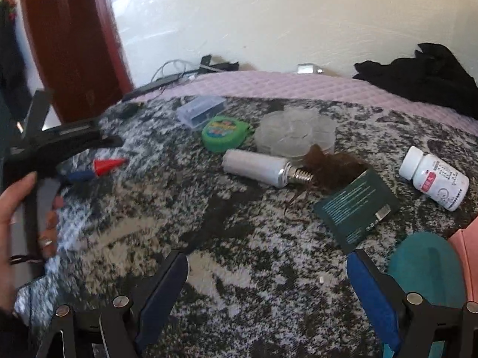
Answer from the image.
quick one: does the green round case at (223,131) move right or left to get to the dark green card?
=> Right
left or right: which way does the white pill bottle go to reach the dark green card?
=> Left
left or right: which way does the white bulb go to reach the white pill bottle?
=> Right
if the fingers only open to 1.5 centimeters, is the white bulb too wide for them? Yes or no?
=> Yes
Which direction, right or left, gets the dark green card over to the cone?
=> Left
The white pill bottle is fixed. To meet it, should the green round case at (223,131) go farther from the camera or closer to the camera? Reply with one of those two words.
=> Closer
